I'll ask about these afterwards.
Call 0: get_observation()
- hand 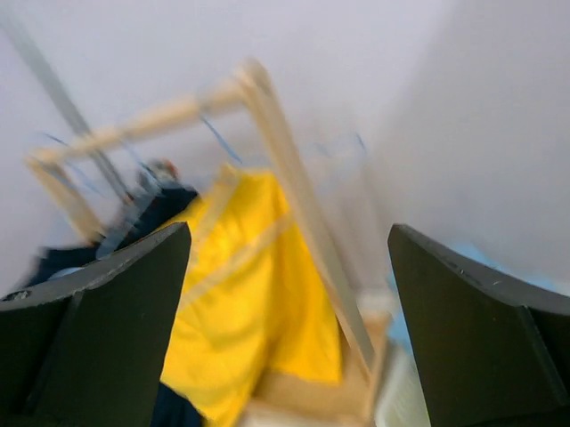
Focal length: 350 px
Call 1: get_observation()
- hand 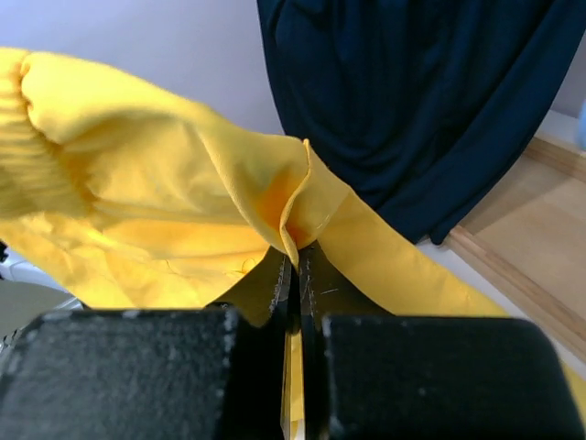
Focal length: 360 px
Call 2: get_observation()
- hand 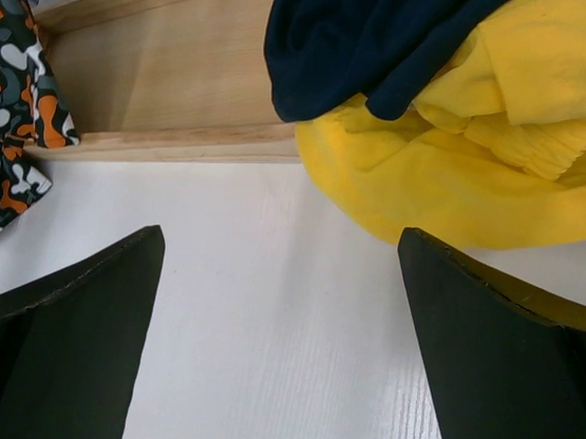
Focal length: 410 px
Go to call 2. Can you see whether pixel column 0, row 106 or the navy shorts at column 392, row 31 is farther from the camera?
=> Pixel column 0, row 106
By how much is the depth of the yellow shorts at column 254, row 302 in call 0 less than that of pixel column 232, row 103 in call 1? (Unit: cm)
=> 10 cm
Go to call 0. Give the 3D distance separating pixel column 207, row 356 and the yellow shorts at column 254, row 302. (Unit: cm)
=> Around 12 cm
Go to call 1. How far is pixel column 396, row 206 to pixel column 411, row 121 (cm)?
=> Around 14 cm
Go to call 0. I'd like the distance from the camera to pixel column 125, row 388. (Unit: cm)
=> Around 10 cm
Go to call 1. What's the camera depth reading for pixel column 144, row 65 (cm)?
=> Around 63 cm
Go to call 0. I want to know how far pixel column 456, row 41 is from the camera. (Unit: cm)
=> Around 49 cm
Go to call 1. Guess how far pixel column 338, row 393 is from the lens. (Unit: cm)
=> Around 3 cm
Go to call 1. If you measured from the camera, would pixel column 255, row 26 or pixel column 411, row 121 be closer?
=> Pixel column 411, row 121
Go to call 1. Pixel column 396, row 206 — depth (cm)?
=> Around 59 cm
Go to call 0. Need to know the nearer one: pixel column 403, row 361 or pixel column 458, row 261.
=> Pixel column 458, row 261
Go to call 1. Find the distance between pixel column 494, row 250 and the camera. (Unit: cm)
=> Around 54 cm
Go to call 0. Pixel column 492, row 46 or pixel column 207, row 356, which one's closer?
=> Pixel column 492, row 46
